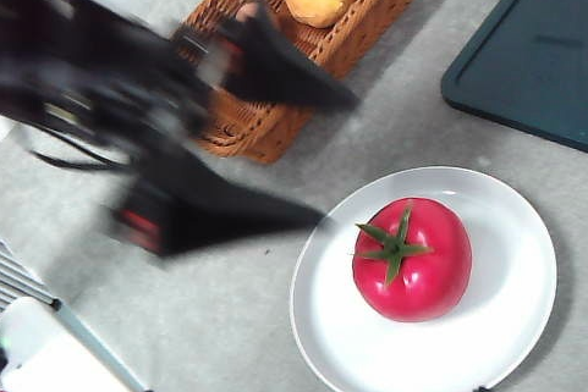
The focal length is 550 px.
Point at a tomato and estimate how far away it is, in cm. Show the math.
Pixel: (412, 248)
Opposite edges: (411, 198), (411, 320)
Apparent span = 320 - 198 = 122 px
Actual span: about 7.9 cm
Depth = focal length * actual span / apparent span = 550 * 7.9 / 122 = 35.6 cm
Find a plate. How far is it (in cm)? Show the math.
Pixel: (380, 362)
Opposite edges: (300, 351), (545, 228)
Apparent span = sqrt((545 - 300)^2 + (351 - 228)^2) = 274 px
Actual span: about 18.6 cm
Depth = focal length * actual span / apparent span = 550 * 18.6 / 274 = 37.3 cm
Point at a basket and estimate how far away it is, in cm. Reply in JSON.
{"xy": [258, 132], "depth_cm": 45.1}
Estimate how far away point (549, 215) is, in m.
0.381
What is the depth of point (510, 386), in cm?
34.4
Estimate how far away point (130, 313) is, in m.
0.510
